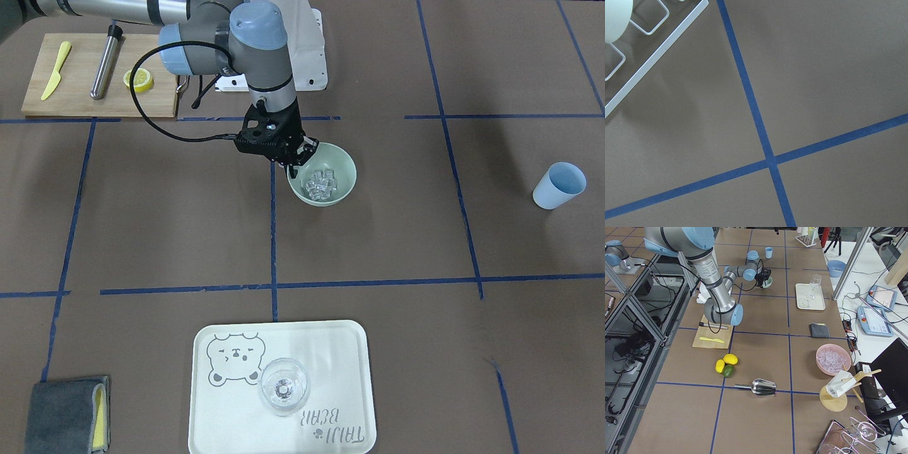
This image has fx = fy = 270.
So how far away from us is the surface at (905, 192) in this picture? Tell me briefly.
The camera is 27.4cm from the surface at (905, 192).
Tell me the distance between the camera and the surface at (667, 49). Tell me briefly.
About 36.9cm.
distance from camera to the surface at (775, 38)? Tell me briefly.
Roughly 34.6cm.
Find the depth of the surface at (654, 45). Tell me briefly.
About 37.1cm.
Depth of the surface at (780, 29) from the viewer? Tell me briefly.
The surface at (780, 29) sits about 34.8cm away.
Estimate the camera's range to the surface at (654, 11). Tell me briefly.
The camera is 38.0cm from the surface at (654, 11).
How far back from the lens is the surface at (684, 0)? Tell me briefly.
Roughly 37.8cm from the viewpoint.
